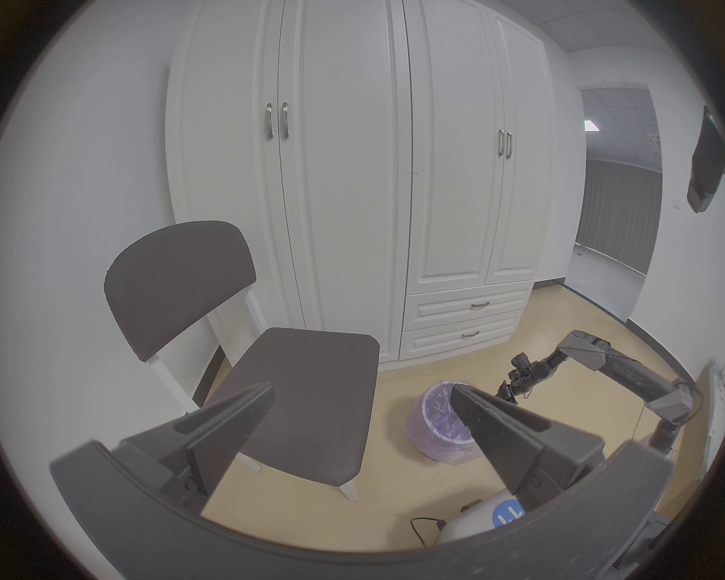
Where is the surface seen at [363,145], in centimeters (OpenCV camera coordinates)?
(0.3, -42.9, 49.5)

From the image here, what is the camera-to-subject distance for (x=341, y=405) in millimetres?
362

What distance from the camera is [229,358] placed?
0.74 meters

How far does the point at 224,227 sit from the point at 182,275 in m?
0.18

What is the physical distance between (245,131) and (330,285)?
0.56 m

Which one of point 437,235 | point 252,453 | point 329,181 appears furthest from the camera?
point 437,235

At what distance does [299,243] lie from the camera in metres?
0.60

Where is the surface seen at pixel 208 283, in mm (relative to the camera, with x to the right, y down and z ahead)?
(-352, -18, 378)

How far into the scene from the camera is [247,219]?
1.744 ft

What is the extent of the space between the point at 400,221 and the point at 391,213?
43mm

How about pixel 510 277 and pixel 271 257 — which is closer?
pixel 271 257

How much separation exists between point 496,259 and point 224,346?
1.25m

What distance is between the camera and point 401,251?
2.206 ft

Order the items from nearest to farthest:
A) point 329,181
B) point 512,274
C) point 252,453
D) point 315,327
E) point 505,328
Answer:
point 252,453 < point 329,181 < point 315,327 < point 512,274 < point 505,328

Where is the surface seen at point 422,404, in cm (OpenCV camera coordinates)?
(19.1, 36.1, 55.3)

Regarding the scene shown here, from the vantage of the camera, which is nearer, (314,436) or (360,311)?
(314,436)

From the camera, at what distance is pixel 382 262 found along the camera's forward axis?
679mm

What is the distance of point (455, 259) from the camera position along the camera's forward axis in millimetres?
728

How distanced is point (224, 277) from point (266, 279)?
208 mm

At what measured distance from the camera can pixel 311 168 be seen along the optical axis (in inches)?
19.82

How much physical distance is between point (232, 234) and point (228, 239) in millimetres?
20

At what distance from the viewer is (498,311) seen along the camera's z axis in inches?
36.12
